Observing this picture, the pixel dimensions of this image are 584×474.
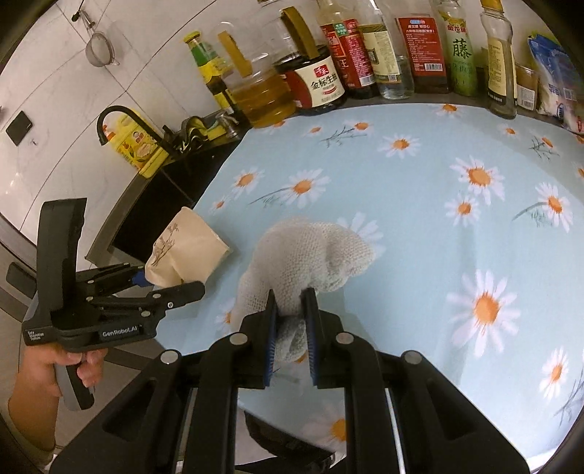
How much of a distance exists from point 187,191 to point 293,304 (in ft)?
2.34

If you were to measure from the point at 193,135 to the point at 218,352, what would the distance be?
1.917 ft

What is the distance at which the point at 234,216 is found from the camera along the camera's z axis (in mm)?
283

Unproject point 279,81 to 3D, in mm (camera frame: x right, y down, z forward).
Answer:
(-19, -290, 330)

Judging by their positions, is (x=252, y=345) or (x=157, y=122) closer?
(x=252, y=345)

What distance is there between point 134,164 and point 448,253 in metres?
0.80

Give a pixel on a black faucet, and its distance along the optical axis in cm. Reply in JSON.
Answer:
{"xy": [142, 123], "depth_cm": 48.2}

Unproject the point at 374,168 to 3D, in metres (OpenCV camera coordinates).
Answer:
(0.093, -0.080, 0.223)

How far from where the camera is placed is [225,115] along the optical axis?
413mm

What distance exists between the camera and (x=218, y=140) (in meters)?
0.48

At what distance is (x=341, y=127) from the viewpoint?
0.962ft

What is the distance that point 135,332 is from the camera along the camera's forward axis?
11.6 cm

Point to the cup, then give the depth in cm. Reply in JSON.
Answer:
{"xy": [182, 251], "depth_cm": 17.8}

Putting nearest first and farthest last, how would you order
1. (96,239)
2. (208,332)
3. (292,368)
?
(292,368), (208,332), (96,239)

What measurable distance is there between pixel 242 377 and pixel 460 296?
0.15 meters

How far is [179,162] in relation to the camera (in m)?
0.56

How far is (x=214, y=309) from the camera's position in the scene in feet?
0.71

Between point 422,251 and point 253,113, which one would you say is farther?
point 253,113

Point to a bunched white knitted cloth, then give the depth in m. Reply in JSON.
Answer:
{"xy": [306, 255], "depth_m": 0.115}

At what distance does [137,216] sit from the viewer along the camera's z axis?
57.9 cm
